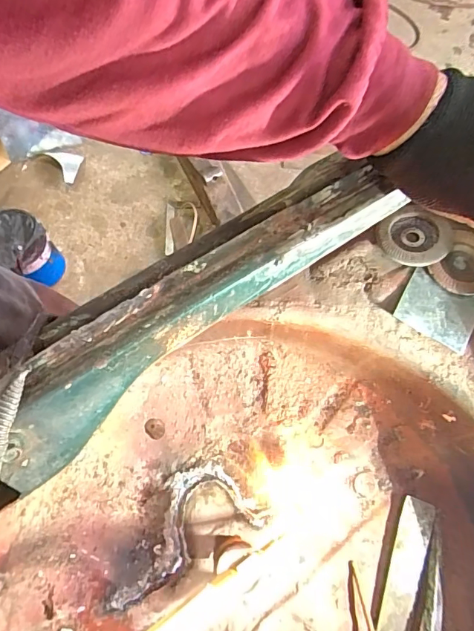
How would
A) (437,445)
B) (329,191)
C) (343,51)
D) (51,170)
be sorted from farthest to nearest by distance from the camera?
(51,170) → (437,445) → (329,191) → (343,51)

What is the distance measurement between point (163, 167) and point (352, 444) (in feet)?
4.446

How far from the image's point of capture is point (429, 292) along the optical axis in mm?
522

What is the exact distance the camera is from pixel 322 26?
0.675 ft

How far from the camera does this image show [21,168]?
65.57 inches

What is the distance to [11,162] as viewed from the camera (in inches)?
65.60

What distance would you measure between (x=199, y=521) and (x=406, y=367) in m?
0.313

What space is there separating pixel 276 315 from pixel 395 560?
1.115 ft

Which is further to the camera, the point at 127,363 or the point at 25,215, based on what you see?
the point at 25,215

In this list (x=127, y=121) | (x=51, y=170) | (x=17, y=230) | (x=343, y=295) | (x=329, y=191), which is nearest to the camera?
(x=127, y=121)

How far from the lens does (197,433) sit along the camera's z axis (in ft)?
1.992

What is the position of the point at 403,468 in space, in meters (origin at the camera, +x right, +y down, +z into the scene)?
(0.226, 0.208, 0.605)

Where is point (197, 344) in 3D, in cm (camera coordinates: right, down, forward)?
(-5.2, 3.8, 59.2)

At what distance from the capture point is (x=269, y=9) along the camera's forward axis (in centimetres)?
19.7

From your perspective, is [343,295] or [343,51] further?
[343,295]

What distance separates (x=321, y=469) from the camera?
0.597 meters

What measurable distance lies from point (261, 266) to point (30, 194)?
1639mm

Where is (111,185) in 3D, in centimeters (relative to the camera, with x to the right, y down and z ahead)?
(-45.5, -47.1, 161.6)

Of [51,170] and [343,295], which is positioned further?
[51,170]

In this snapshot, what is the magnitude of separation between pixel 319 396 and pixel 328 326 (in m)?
0.140

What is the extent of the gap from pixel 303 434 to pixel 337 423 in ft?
0.163

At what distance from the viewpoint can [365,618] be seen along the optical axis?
52.8 centimetres

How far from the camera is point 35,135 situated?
179.6cm
